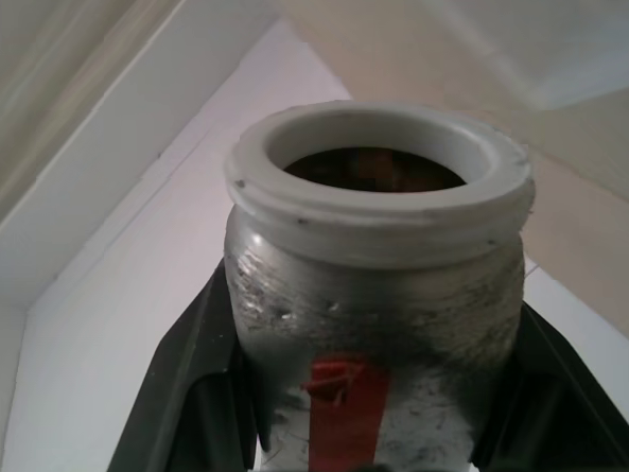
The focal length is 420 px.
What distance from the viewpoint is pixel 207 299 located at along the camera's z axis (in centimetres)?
7.1

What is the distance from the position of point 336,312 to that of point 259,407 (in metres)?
0.03

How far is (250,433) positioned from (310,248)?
0.115ft

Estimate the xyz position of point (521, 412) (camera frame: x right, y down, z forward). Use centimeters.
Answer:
(3.1, 2.7, 6.4)

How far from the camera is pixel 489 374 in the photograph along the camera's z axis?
0.06 meters

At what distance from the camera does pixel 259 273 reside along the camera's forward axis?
5.6 centimetres

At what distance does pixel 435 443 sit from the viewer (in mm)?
64

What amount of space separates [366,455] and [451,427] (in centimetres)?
1.4

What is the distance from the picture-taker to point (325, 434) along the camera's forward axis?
0.205 ft

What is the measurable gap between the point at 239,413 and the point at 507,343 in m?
0.04

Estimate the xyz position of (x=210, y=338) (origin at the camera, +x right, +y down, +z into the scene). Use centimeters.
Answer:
(-1.6, 1.6, 6.4)

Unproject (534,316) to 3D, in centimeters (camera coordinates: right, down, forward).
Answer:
(3.8, 1.4, 7.2)

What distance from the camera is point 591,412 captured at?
5.8 centimetres

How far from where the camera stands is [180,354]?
6.2cm

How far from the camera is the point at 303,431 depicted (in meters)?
0.06

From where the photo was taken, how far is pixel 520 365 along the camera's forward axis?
2.46 inches

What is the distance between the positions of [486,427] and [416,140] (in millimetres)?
48
